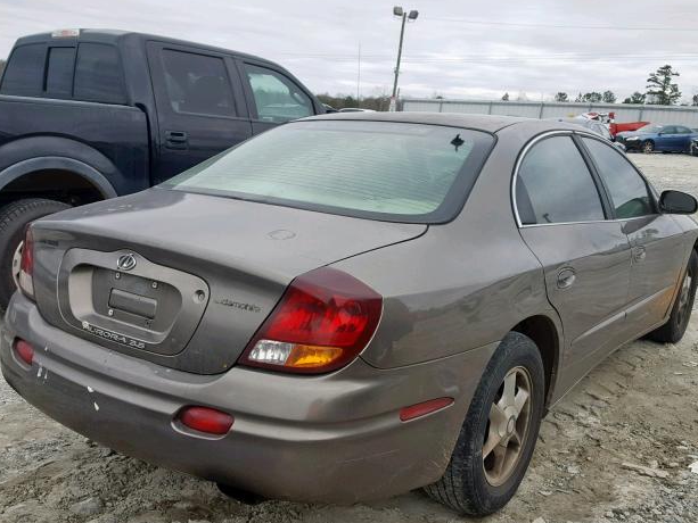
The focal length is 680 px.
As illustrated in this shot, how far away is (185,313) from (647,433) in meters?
2.58

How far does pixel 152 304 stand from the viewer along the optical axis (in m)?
2.07

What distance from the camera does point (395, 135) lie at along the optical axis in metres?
3.00

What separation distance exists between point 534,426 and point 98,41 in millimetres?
4437

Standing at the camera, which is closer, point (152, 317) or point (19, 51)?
point (152, 317)

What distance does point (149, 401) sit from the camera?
2.00 meters

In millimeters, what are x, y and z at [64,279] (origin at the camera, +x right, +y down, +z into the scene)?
(-958, 59, 2283)

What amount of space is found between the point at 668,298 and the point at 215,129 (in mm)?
3559

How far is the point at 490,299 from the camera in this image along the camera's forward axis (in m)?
2.30

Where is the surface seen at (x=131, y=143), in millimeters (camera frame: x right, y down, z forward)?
(-1545, -837, 4809)

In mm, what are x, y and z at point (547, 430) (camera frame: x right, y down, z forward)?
(1004, 857, 3421)

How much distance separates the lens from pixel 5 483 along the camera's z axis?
8.56ft

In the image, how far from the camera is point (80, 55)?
5.44 metres

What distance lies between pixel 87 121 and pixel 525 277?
10.8 ft

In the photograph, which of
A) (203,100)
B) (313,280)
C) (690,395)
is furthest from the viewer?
(203,100)

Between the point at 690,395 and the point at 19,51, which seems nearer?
the point at 690,395

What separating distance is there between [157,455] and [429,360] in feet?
2.83

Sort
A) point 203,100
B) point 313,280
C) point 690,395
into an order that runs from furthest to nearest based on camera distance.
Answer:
point 203,100, point 690,395, point 313,280

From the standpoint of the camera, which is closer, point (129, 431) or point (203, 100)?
point (129, 431)

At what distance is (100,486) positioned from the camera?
8.61 ft

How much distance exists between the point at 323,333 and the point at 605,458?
6.35 feet

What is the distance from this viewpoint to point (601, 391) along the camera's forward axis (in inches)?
156

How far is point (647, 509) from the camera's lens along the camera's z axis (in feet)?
8.99
